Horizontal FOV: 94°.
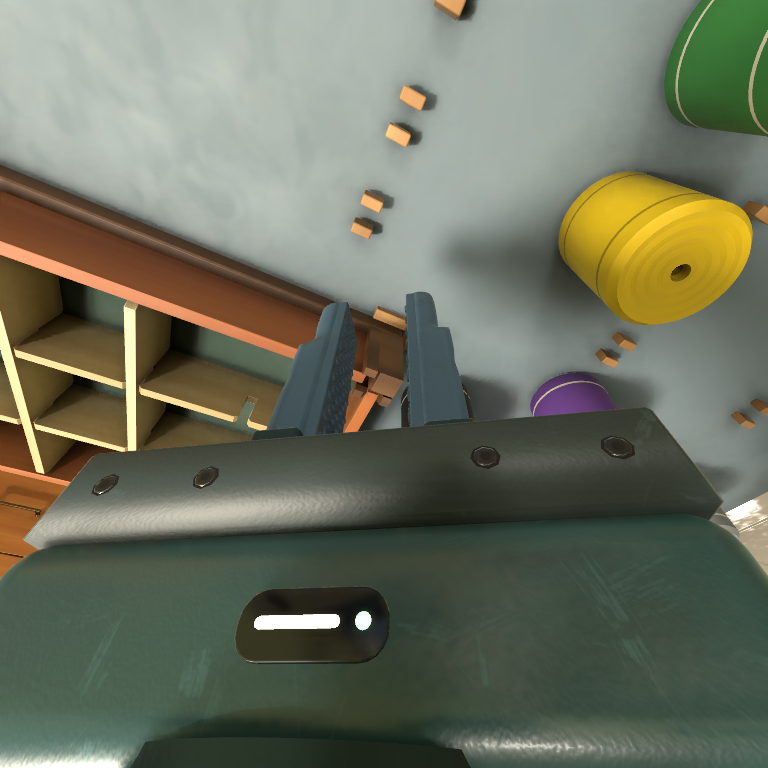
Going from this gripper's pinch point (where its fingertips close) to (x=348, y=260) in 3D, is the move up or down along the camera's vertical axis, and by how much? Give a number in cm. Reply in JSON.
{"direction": "up", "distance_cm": 5.2}

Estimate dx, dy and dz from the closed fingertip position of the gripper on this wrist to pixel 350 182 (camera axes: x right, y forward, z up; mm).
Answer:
(-18, 52, 87)

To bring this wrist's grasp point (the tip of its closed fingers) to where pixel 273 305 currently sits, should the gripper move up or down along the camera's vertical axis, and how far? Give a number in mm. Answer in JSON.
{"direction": "up", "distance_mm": 22}

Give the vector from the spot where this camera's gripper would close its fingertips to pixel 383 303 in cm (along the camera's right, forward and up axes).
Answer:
(0.1, 9.9, 2.9)

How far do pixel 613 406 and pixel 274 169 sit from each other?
26.7 cm

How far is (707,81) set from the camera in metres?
0.145

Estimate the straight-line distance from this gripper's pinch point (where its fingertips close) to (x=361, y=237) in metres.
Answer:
0.096

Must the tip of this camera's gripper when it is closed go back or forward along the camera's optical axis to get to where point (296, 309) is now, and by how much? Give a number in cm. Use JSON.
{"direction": "forward", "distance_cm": 8.5}

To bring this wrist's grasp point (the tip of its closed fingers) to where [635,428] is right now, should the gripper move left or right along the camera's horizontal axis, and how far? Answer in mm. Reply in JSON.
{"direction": "right", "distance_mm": 43}

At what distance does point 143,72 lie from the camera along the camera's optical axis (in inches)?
6.88

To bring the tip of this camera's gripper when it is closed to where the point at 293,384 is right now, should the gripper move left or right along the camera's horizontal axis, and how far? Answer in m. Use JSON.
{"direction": "left", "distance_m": 0.025}

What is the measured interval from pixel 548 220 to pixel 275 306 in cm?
17.4

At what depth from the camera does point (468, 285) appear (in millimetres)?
239

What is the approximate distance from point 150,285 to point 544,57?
22.6cm

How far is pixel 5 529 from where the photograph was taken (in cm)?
107.5

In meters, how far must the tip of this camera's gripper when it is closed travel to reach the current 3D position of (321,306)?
0.099

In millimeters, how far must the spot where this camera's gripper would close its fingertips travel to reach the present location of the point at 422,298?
22

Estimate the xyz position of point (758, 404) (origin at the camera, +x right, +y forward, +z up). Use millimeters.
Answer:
(304, 290, -17)

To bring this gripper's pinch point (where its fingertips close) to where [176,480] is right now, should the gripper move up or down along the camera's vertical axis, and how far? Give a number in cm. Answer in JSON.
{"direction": "down", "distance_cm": 4.5}

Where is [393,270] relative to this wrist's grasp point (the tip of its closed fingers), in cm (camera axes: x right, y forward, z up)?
(0.8, 8.4, 4.7)
